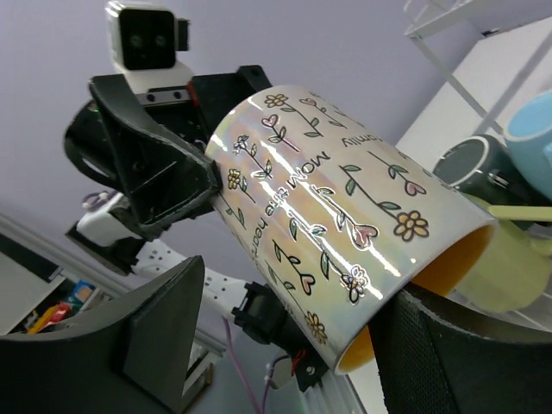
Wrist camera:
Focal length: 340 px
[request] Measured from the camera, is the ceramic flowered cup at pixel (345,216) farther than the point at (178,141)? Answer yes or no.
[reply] no
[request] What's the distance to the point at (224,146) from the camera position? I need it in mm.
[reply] ~152 mm
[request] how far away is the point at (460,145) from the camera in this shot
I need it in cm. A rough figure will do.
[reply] ~37 cm
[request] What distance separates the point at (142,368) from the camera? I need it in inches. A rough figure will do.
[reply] ~3 in
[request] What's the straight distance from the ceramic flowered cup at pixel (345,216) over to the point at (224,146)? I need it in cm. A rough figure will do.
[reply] ~7 cm
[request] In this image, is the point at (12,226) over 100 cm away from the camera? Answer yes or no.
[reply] no
